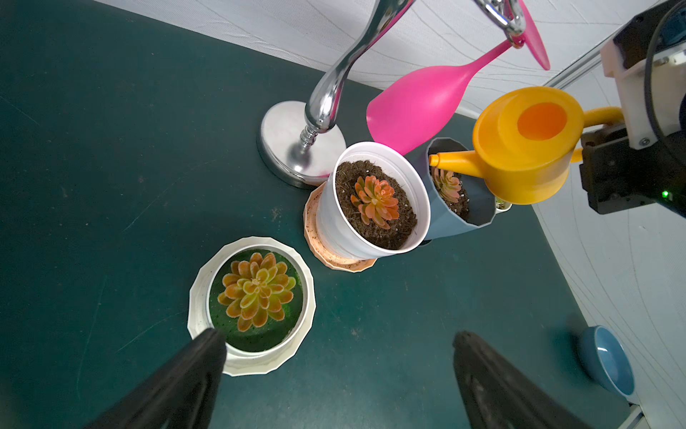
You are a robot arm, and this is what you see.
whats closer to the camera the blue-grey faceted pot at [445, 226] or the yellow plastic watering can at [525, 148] The yellow plastic watering can
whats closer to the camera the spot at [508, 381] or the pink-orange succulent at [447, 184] The spot at [508, 381]
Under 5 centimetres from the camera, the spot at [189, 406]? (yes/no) No
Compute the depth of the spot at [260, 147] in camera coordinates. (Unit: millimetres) 356 millimetres
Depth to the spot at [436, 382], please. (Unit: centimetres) 34.4 centimetres
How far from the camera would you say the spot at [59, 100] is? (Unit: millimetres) 274 millimetres
